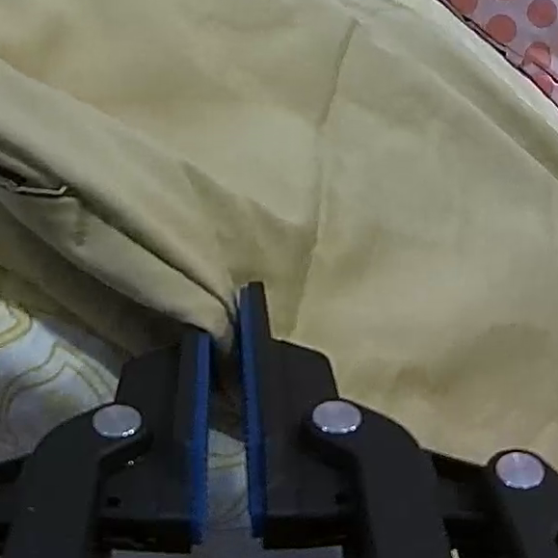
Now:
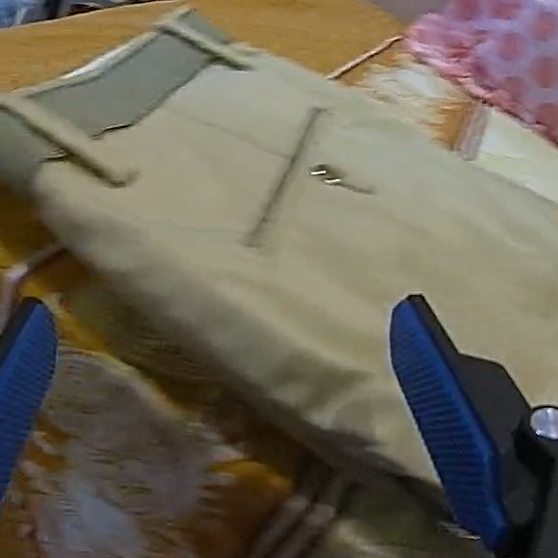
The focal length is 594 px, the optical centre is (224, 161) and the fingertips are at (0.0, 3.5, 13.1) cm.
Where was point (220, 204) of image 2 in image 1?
out of view
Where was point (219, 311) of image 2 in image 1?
out of view
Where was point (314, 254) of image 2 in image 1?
out of view
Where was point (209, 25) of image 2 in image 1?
out of view
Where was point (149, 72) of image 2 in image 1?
out of view
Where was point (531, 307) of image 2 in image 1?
[217, 18]
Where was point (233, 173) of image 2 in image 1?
out of view
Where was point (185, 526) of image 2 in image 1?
out of view
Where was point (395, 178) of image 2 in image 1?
out of view
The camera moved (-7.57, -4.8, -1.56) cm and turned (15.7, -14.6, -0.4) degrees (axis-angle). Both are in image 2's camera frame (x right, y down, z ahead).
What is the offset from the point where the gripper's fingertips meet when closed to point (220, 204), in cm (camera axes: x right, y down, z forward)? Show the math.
In image 1: out of view, so can't triangulate
Estimated depth ≈ 19.7 cm
Right of the camera = (x - centre x) · depth / focal length = (220 - 224) · 19.7 / 594 = -0.1 cm
Down from the camera = (y - centre y) · depth / focal length = (204 - 161) · 19.7 / 594 = 1.4 cm
From the fingertips = (right, down, depth) - fingertips = (-0.1, 1.4, 19.7) - (0.0, 3.5, 13.1) = (-0.1, -2.1, 6.6) cm
Between the fingers? no
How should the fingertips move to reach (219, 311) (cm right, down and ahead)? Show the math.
In image 1: out of view, so can't triangulate
Estimated depth ≈ 14.7 cm
Right of the camera = (x - centre x) · depth / focal length = (219 - 224) · 14.7 / 594 = -0.1 cm
Down from the camera = (y - centre y) · depth / focal length = (311 - 161) · 14.7 / 594 = 3.7 cm
From the fingertips = (right, down, depth) - fingertips = (-0.1, 3.7, 14.7) - (0.0, 3.5, 13.1) = (-0.1, 0.2, 1.6) cm
Between the fingers? no
